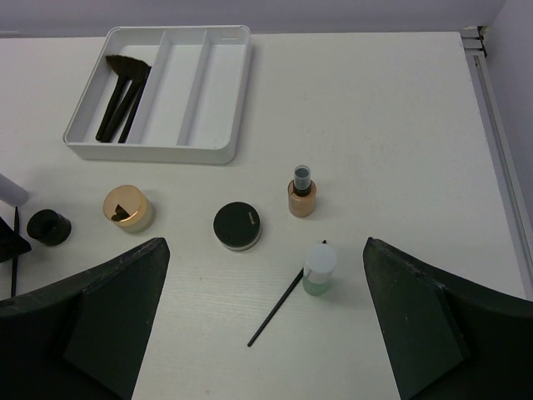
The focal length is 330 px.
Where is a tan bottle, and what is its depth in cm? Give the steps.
Position in the image: (302, 187)
Opposite edges: (288, 191), (316, 191)
Size in the image = 316 - 288 = 28 px
Real size: about 3.4 cm
Distance from the camera = focal length * real size / size in the image = 330 * 3.4 / 28 = 40.1 cm
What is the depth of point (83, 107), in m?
0.546
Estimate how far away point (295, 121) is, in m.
0.531
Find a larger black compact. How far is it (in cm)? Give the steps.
Position in the image: (237, 222)
Opposite edges: (227, 205), (248, 248)
Size in the image = sqrt((248 - 227)^2 + (248 - 205)^2) = 48 px
Real size: about 6.4 cm
Distance from the camera = focal length * real size / size in the image = 330 * 6.4 / 48 = 44.0 cm
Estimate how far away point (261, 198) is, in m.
0.475
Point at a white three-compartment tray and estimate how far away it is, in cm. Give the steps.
Position in the image: (187, 117)
Opposite edges: (84, 89), (243, 95)
Size in the image = sqrt((243 - 84)^2 + (95 - 89)^2) = 159 px
Real size: about 27.5 cm
Distance from the camera = focal length * real size / size in the image = 330 * 27.5 / 159 = 57.1 cm
